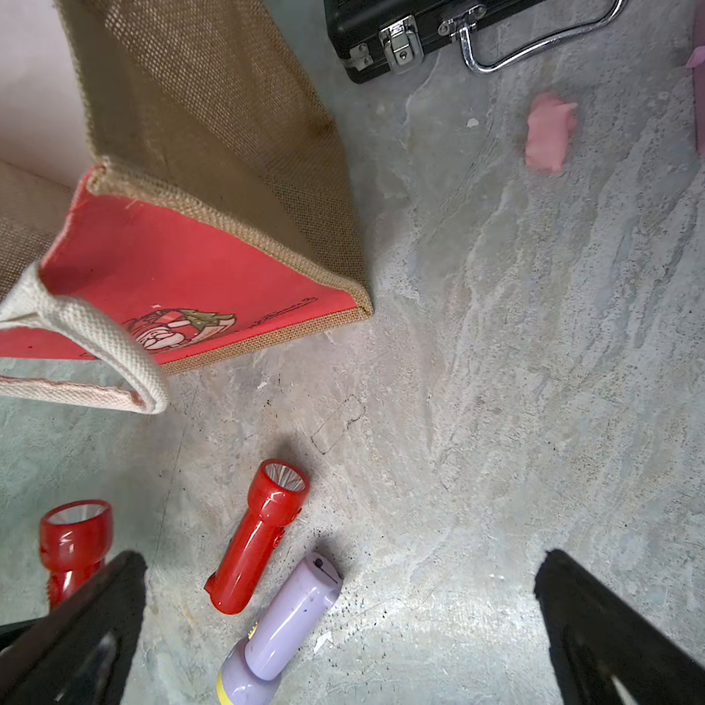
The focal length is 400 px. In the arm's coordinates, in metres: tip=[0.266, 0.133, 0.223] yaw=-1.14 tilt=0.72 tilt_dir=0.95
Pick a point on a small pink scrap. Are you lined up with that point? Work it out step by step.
Small pink scrap: pixel (551, 121)
Spot straight below the gripper: (450, 464)
Gap right in the image ≈ 0.079 m
Gap up in the image ≈ 0.219 m
Image right, in the arm's axes = (cos(yaw), sin(yaw)) = (cos(-1.14), sin(-1.14)) = (0.418, -0.909)
Image up, in the arm's axes = (-sin(yaw), cos(yaw)) = (0.909, 0.418)
Move = gap right × image right + gap up × image up = 0.079 × (0.418, -0.909) + 0.219 × (0.909, 0.418) = (0.232, 0.020) m
Goal = tip + move = (0.266, 0.133) + (0.232, 0.020) = (0.498, 0.153) m
Distance to move = √(0.232² + 0.020²) = 0.233 m
Lined up (within 0.02 m)? 0.233 ≥ 0.02, so no
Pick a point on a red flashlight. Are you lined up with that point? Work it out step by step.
Red flashlight: pixel (281, 486)
Spot straight below the gripper: (450, 464)
Gap right in the image ≈ -0.121 m
Gap up in the image ≈ -0.017 m
Image right, in the arm's axes = (cos(yaw), sin(yaw)) = (cos(-1.14), sin(-1.14)) = (0.418, -0.909)
Image up, in the arm's axes = (-sin(yaw), cos(yaw)) = (0.909, 0.418)
Move = gap right × image right + gap up × image up = -0.121 × (0.418, -0.909) + (-0.017) × (0.909, 0.418) = (-0.066, 0.103) m
Goal = tip + move = (0.266, 0.133) + (-0.066, 0.103) = (0.200, 0.236) m
Distance to move = √((-0.066)² + 0.103²) = 0.122 m
Lined up (within 0.02 m)? 0.122 ≥ 0.02, so no
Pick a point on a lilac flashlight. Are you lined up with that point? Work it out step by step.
Lilac flashlight: pixel (258, 659)
Spot straight below the gripper: (450, 464)
Gap right in the image ≈ -0.140 m
Gap up in the image ≈ -0.138 m
Image right, in the arm's axes = (cos(yaw), sin(yaw)) = (cos(-1.14), sin(-1.14)) = (0.418, -0.909)
Image up, in the arm's axes = (-sin(yaw), cos(yaw)) = (0.909, 0.418)
Move = gap right × image right + gap up × image up = -0.140 × (0.418, -0.909) + (-0.138) × (0.909, 0.418) = (-0.184, 0.070) m
Goal = tip + move = (0.266, 0.133) + (-0.184, 0.070) = (0.082, 0.203) m
Distance to move = √((-0.184)² + 0.070²) = 0.197 m
Lined up (within 0.02 m)? 0.197 ≥ 0.02, so no
